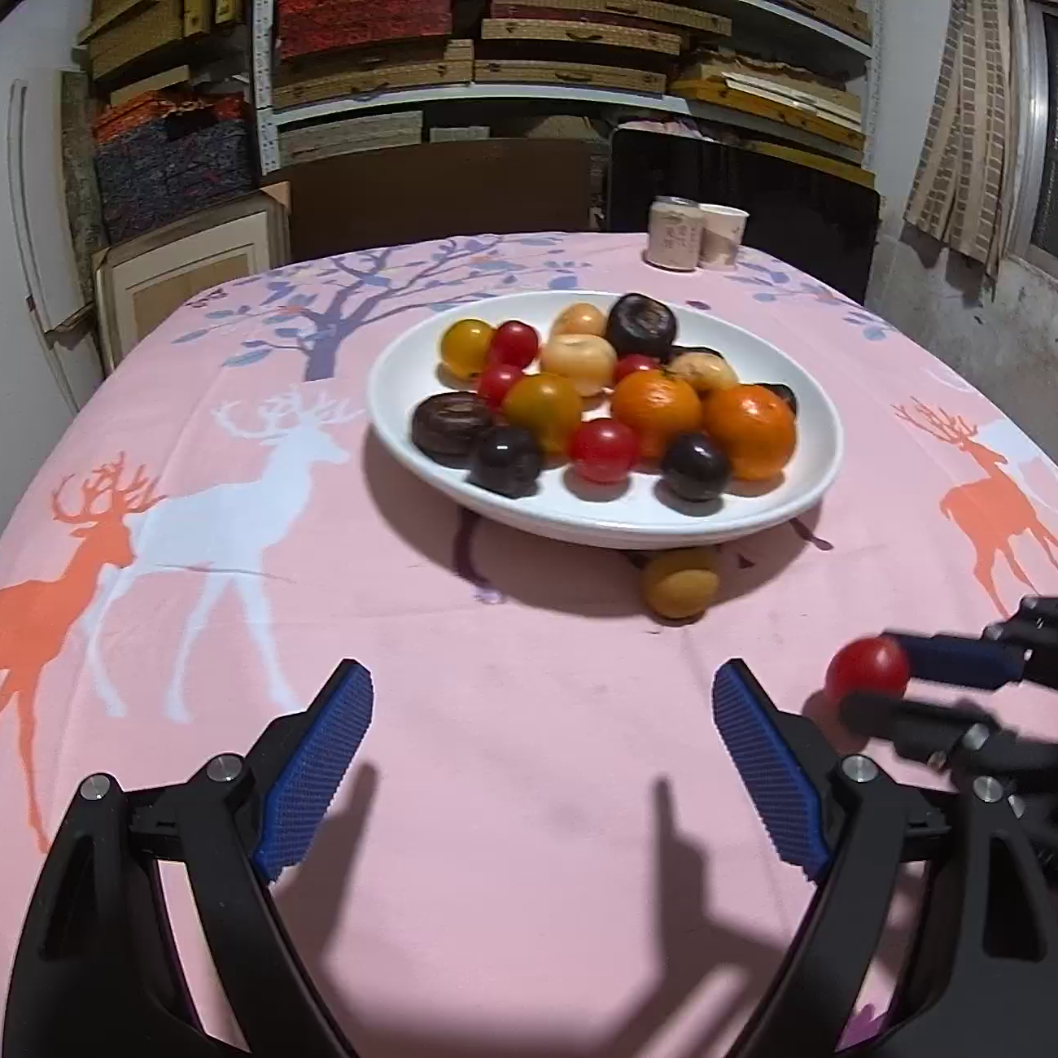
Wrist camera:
Prompt: Identify the one closer to the camera: the paper cup at <722, 222> or the red tomato at <605, 446>.
Response: the red tomato

Prompt: Determine whether the red tomato at <605, 446> is narrower than 1 cm.
Response: no

Prompt: how far away is the small yellow-brown fruit at <681, 582> from the camera in this shot
Response: 17.6 cm

Prompt: how far away is the tan round fruit at <582, 358> from the camera in this shot
Response: 25.8 cm

